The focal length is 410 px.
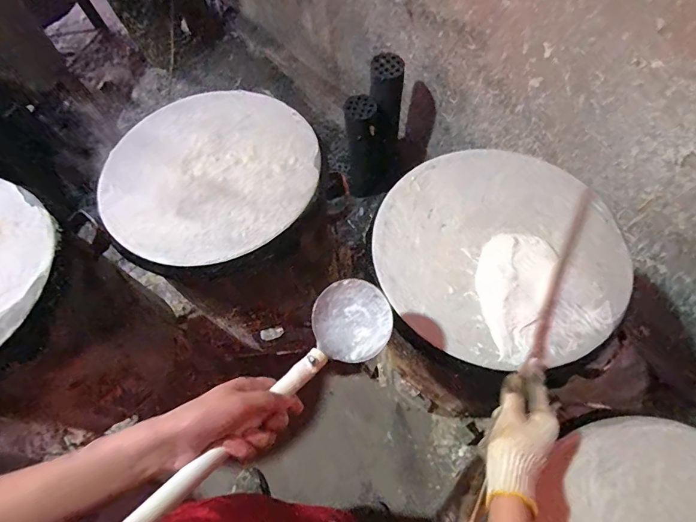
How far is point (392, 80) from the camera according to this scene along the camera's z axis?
1.233 metres

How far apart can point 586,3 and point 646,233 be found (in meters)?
0.575

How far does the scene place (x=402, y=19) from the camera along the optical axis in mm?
1219

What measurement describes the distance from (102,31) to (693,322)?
2358 mm

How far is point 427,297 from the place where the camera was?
59.5 centimetres

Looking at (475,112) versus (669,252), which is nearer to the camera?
(669,252)

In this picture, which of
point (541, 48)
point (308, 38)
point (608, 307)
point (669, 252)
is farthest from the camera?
point (308, 38)

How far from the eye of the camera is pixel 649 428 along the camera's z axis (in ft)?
1.656

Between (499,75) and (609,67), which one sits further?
(499,75)

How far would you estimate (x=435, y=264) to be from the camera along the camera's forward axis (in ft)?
2.020

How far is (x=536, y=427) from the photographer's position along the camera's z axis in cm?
44.7

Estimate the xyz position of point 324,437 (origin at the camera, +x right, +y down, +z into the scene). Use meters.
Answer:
(-0.071, 0.526, 1.237)

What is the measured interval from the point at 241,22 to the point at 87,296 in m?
1.592

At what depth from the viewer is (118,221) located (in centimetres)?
65.3

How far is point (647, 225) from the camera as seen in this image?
3.431 feet

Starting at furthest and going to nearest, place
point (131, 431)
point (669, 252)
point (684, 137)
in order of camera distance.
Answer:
point (669, 252), point (684, 137), point (131, 431)

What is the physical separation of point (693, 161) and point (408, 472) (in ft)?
3.423

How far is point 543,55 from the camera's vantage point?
0.961 metres

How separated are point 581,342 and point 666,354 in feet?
3.014

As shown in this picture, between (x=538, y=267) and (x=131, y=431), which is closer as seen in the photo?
(x=131, y=431)

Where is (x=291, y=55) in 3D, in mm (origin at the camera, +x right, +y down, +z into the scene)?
(-233, -849, 1712)

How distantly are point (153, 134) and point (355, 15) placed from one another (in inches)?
37.57

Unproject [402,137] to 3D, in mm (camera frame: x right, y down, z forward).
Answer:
(199, -452, 1522)
